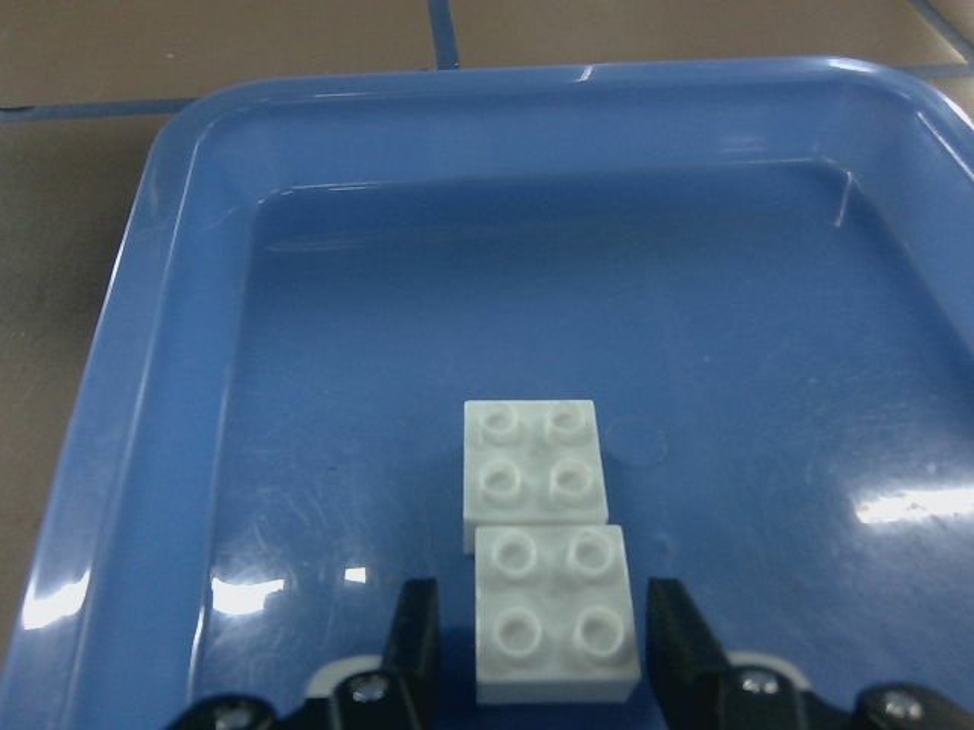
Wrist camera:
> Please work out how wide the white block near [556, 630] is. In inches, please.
1.2 inches
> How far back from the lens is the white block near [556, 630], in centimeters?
13.7 centimeters
